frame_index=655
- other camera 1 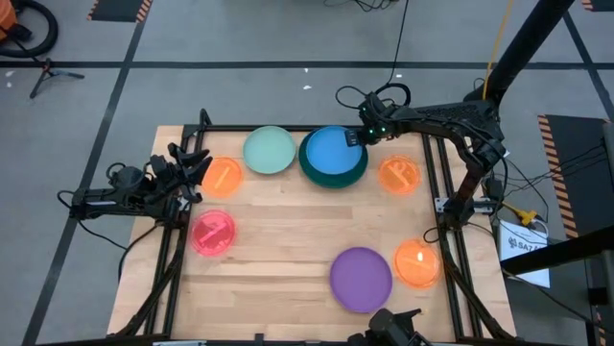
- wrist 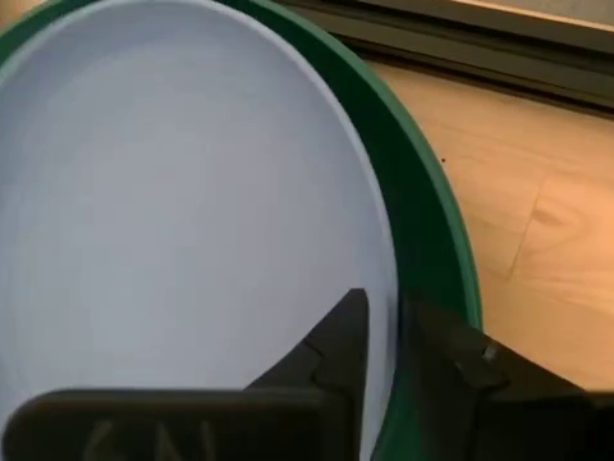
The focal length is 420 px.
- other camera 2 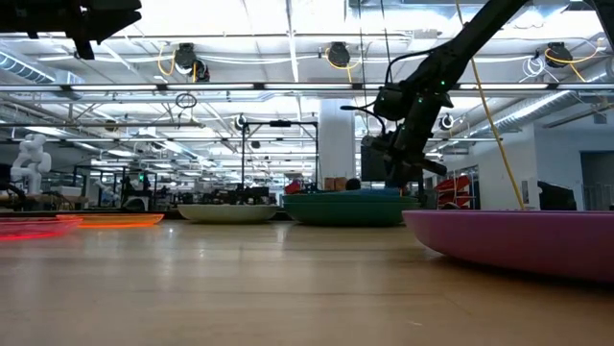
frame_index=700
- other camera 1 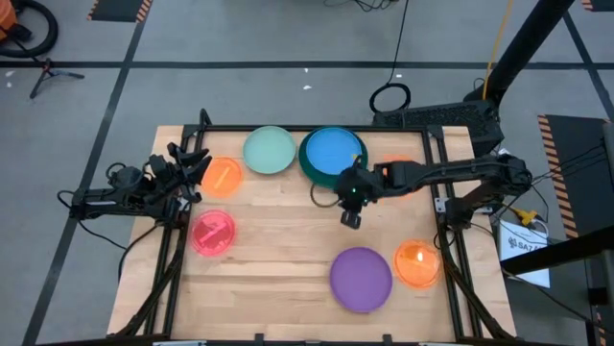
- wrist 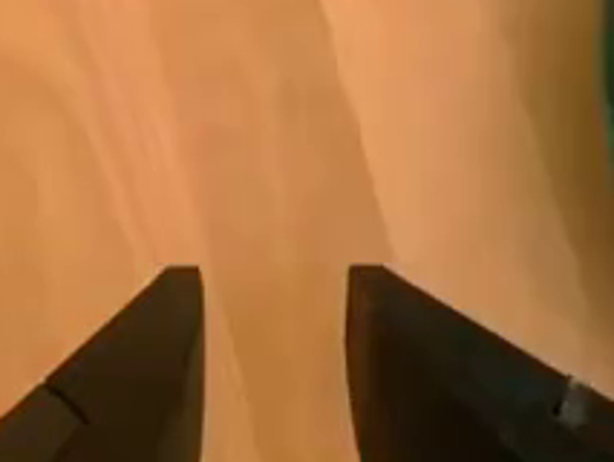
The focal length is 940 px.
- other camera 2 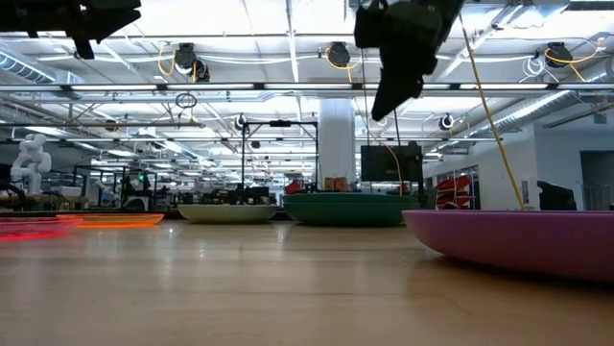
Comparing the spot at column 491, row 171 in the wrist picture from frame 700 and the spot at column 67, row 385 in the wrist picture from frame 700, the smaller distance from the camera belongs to the spot at column 67, row 385 in the wrist picture from frame 700.
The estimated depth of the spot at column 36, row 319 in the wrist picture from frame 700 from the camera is 24.9 centimeters.
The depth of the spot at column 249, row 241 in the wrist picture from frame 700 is 25.7 centimeters.
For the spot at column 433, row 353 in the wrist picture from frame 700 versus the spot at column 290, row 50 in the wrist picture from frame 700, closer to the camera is the spot at column 433, row 353 in the wrist picture from frame 700.
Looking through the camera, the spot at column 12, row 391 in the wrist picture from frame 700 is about 24.6 centimeters away.
